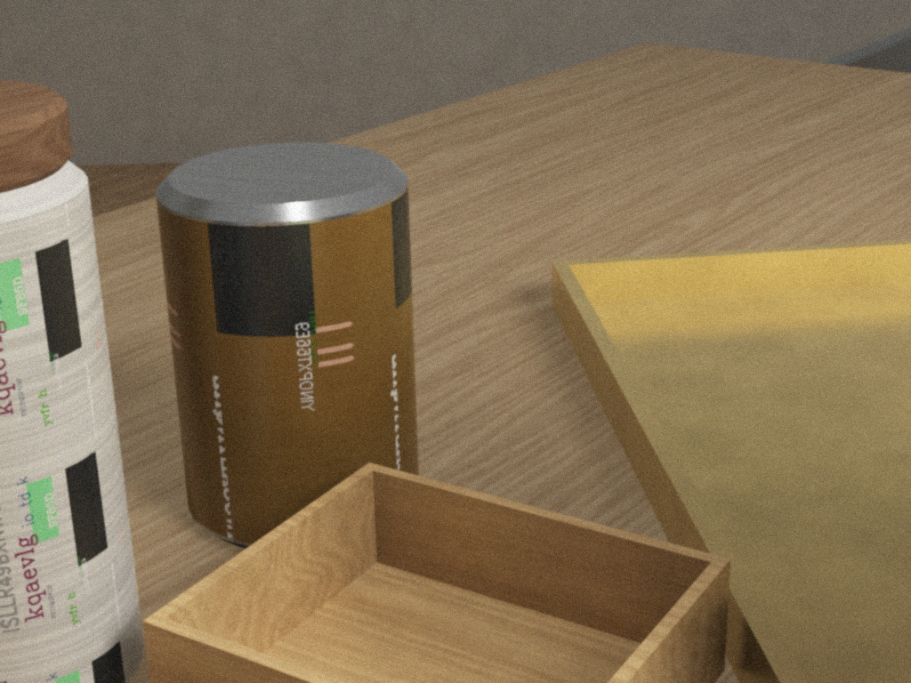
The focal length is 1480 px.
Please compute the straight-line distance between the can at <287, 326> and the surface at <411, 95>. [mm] My estimate is 2976 millimetres.
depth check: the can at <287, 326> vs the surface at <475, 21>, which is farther The surface at <475, 21> is further away.
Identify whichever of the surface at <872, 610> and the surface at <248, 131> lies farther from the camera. Looks like the surface at <248, 131>.
